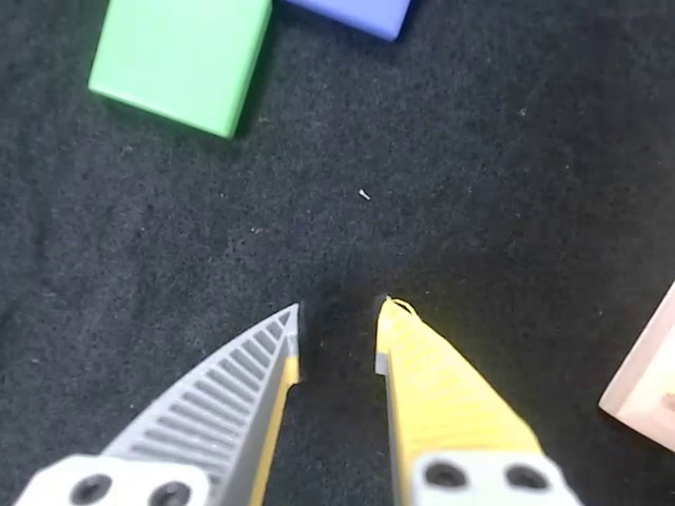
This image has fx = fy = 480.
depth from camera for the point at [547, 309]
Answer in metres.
0.139 metres.
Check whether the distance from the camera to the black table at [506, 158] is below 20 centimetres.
Yes.
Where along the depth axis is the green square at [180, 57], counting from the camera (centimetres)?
11.8 centimetres.
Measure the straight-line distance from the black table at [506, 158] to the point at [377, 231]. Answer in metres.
0.041 metres.
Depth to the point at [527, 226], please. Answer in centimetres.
13.6 centimetres.
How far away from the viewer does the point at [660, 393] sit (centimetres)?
13.8 centimetres.
